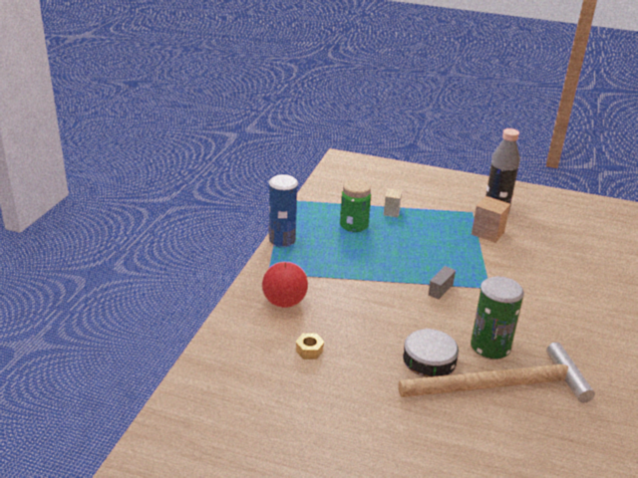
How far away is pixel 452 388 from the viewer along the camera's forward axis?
112.8 cm

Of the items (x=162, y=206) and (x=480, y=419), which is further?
(x=162, y=206)

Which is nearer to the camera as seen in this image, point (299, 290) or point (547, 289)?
point (299, 290)

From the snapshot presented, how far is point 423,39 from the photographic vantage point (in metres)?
4.950

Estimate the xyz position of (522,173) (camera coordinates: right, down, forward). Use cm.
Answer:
(90.3, -28.9, 334.6)

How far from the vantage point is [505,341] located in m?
1.188

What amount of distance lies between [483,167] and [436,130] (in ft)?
1.374

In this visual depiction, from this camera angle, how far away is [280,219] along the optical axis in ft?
4.666

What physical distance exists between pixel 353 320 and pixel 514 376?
28.4 centimetres

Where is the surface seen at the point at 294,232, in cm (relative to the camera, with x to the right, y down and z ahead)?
(-4.7, -1.2, 145.4)

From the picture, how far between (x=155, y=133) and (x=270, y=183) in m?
2.270

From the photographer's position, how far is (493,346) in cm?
119.1

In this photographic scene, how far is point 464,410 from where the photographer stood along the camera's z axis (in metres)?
1.111

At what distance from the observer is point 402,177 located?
5.692ft

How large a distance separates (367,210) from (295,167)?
183.2cm

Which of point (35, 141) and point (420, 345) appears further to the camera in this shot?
point (35, 141)

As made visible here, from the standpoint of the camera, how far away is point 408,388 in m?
1.115
